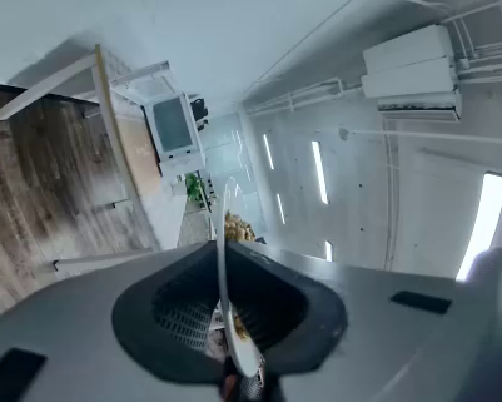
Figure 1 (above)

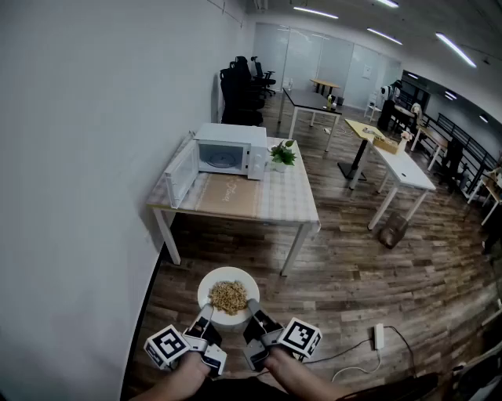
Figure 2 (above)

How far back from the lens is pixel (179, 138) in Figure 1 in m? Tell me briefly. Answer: About 0.93 m from the camera.
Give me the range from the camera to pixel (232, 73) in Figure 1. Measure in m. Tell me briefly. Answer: Pixel (232, 73) in Figure 1 sits about 1.84 m away.
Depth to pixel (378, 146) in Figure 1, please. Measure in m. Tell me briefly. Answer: That's 2.66 m.
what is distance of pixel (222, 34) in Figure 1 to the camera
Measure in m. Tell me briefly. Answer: I'd say 0.86 m.
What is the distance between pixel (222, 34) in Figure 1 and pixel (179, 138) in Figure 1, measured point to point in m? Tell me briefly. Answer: They're about 0.72 m apart.
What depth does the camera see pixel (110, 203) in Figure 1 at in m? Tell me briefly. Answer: About 1.52 m from the camera.
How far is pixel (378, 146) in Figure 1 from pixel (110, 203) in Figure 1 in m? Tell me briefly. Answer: Around 3.59 m, point to point.
